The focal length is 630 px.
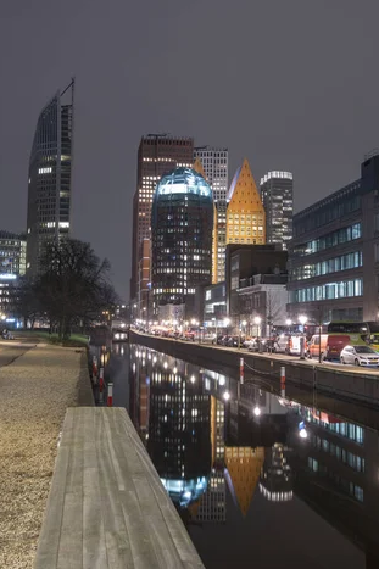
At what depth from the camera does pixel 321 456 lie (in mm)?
20802

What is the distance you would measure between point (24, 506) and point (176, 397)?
101 feet

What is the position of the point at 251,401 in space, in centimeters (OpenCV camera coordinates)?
(363, 683, 3666)

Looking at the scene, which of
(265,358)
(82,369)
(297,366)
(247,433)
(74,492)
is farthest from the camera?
(265,358)

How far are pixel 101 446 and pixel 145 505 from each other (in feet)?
13.4

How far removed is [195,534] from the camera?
1285 cm

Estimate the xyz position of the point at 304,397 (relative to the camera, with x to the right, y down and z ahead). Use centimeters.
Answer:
(684, 677, 3747)

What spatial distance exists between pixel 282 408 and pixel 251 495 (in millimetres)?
17419

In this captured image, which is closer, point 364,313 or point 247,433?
point 247,433

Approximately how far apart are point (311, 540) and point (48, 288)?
2700 inches

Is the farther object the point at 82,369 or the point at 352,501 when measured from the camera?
the point at 82,369

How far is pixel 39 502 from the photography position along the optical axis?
9.21 meters

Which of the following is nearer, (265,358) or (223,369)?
(265,358)

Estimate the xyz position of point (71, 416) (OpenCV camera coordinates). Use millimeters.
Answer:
(-3007, 3349, 16062)

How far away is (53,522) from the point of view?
764 centimetres

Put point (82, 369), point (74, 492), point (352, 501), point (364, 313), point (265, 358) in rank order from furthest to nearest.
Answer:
point (364, 313)
point (265, 358)
point (82, 369)
point (352, 501)
point (74, 492)

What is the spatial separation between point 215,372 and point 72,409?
43.3 meters

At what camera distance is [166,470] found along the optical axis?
1902 centimetres

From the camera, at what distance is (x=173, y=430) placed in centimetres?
2723

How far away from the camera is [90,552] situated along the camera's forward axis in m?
6.56

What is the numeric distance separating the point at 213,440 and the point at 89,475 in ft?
49.9

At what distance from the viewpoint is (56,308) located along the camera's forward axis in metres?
77.8

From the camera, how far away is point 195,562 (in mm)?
6445
